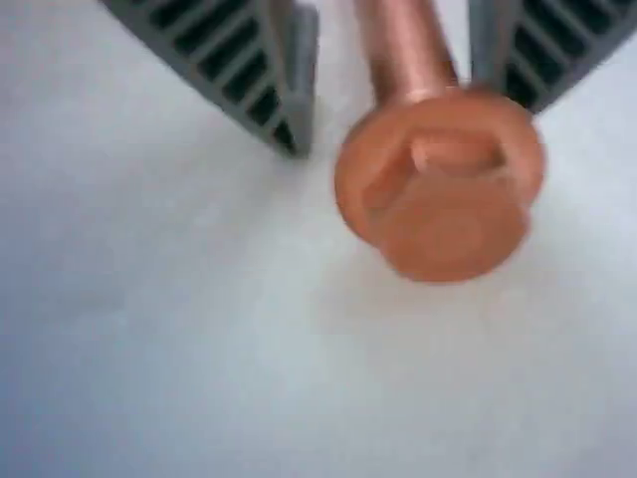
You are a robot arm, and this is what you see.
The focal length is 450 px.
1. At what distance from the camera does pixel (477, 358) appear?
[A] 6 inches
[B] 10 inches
A
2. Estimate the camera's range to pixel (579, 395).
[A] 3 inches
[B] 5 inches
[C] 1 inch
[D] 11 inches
B
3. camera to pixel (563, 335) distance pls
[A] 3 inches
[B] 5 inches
B
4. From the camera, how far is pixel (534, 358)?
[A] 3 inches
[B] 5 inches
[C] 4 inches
B
